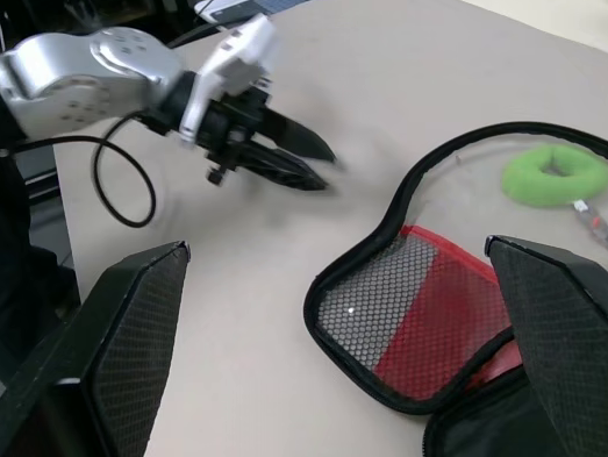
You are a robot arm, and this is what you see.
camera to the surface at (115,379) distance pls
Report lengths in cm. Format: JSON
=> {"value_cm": 6.5}
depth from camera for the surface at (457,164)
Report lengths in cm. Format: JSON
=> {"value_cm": 39.7}
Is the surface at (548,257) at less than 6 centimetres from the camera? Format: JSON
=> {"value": false}
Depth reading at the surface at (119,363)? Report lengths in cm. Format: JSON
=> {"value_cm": 6.6}
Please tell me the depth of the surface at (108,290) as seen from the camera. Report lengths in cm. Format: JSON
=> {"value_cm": 7.4}
